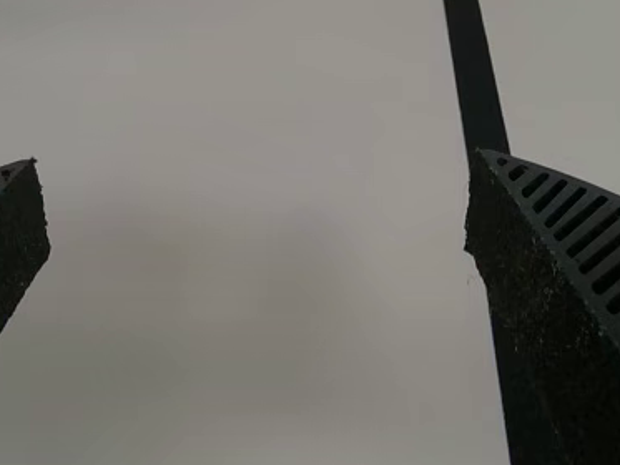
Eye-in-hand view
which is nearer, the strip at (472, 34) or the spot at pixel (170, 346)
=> the spot at pixel (170, 346)
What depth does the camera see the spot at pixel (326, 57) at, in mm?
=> approximately 416 mm
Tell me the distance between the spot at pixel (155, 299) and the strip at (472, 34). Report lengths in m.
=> approximately 0.273 m
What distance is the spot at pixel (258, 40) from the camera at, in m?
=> approximately 0.424 m
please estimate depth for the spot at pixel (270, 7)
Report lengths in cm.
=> approximately 44.4 cm
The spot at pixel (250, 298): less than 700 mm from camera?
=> yes
